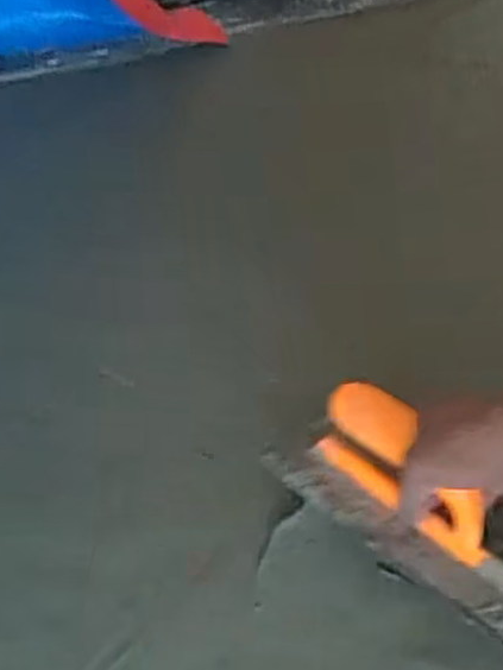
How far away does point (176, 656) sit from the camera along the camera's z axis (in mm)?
657

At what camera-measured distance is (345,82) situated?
106.0 cm

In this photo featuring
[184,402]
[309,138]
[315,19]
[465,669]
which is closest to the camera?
[465,669]

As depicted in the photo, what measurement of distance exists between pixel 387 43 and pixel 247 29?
0.198 m

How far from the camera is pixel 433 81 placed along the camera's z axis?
3.527ft

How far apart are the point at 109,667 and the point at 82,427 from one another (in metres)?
0.207

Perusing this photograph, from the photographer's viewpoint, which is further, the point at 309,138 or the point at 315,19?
the point at 315,19

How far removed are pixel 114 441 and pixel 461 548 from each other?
1.005 feet

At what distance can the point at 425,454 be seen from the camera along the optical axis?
58.8 centimetres

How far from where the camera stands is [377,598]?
2.175 feet

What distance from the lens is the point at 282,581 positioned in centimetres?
68.2

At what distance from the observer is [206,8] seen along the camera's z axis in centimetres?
120.7

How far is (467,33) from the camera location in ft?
3.867

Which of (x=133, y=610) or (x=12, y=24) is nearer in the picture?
(x=133, y=610)

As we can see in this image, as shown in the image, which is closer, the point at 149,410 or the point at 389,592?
the point at 389,592

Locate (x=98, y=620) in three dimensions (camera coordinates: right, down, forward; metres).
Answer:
(-0.117, 0.219, 0.680)

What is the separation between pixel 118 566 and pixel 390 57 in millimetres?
757

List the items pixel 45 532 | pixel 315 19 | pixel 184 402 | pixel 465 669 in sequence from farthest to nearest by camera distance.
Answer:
1. pixel 315 19
2. pixel 184 402
3. pixel 45 532
4. pixel 465 669

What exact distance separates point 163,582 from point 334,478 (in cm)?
15.7

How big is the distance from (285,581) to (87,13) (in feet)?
2.932

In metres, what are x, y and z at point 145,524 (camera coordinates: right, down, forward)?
(-0.086, 0.154, 0.715)

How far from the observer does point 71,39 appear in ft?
4.119

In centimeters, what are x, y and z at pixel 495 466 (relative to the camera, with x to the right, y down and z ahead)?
(16.3, 8.7, 57.3)
